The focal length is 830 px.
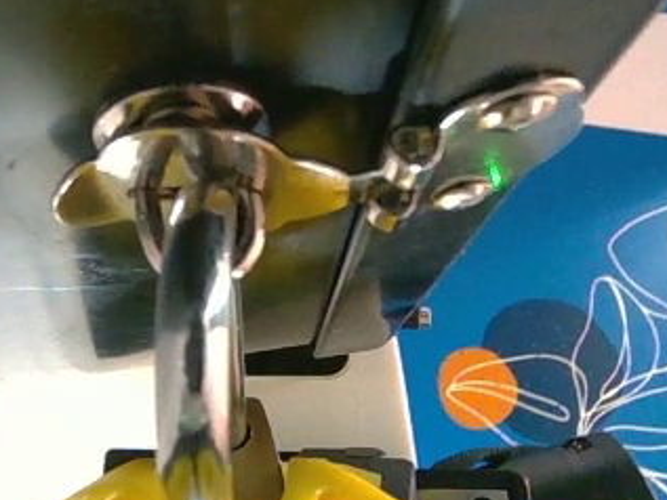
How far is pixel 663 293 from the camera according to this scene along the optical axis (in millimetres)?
695

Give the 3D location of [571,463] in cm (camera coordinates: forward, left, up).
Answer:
(27.1, -7.2, -6.6)

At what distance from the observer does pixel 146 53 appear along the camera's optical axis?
69 mm

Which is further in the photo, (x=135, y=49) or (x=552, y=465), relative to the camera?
(x=552, y=465)

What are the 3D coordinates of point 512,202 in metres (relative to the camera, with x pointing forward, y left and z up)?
(0.701, -0.143, 0.039)

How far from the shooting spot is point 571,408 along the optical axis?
0.669 metres

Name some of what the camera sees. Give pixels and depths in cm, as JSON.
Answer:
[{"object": "padlock", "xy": [196, 412], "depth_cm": 6.5}]

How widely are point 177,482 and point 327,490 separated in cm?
2.4

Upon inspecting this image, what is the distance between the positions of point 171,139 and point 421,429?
23.78 inches

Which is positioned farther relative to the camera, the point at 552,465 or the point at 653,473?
the point at 653,473

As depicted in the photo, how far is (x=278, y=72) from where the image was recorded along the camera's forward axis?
2.93 inches

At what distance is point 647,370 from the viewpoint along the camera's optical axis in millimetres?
680

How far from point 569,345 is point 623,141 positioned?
0.179 m

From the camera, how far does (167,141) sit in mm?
74

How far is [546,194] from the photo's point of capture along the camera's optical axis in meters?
0.704

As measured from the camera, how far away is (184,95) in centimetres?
7.4

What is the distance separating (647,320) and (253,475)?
65.4cm

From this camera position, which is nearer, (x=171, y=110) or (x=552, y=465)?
(x=171, y=110)
